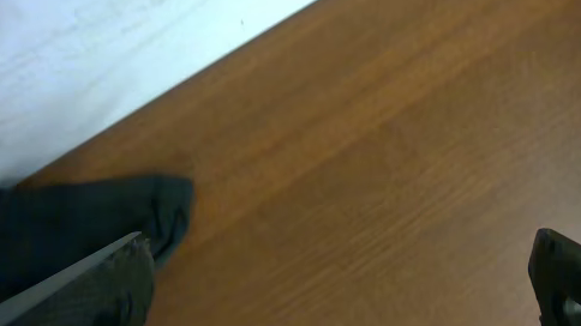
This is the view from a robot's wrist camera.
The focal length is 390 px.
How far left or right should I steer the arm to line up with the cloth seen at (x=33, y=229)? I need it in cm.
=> About 26.6 cm to the left, I think.
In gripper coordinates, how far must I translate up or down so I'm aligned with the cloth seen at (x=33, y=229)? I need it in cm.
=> Shift 16.1 cm down.
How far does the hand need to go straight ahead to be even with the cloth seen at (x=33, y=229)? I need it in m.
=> Around 0.181 m to go.
